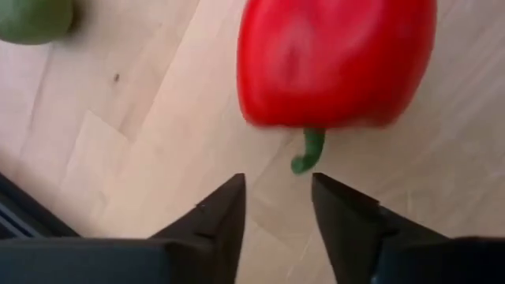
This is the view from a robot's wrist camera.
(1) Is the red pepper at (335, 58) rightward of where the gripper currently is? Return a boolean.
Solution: True
